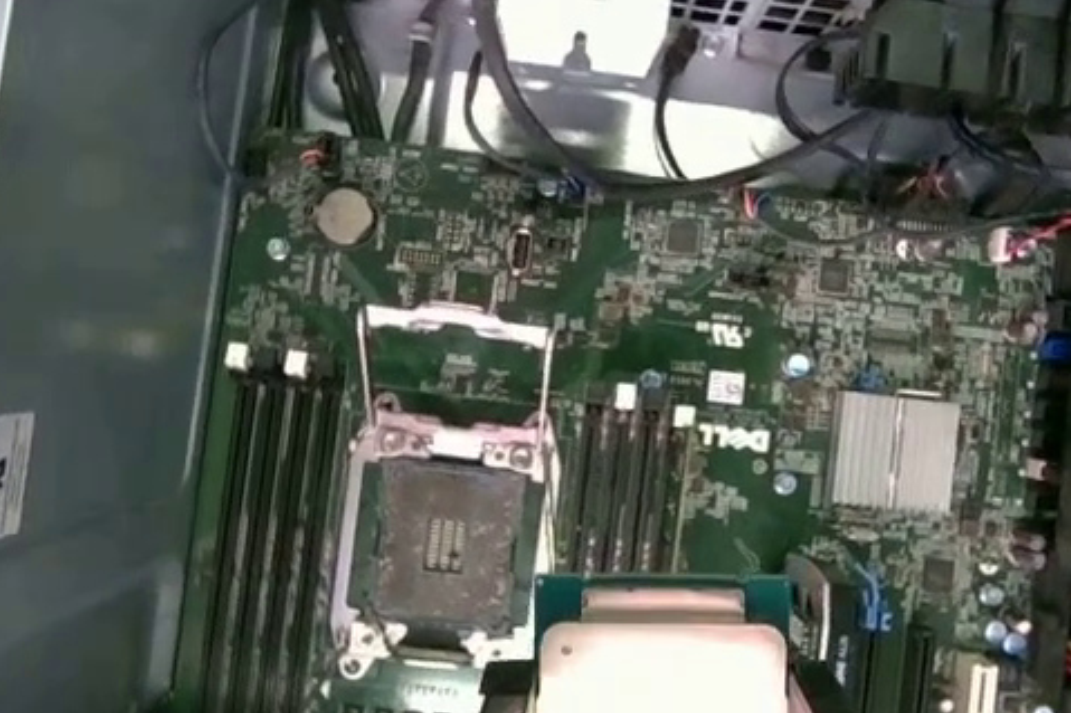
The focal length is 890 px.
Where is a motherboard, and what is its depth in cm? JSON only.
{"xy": [676, 385], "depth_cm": 32.8}
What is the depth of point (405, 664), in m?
0.317
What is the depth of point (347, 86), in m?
0.334
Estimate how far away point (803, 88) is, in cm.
34.9
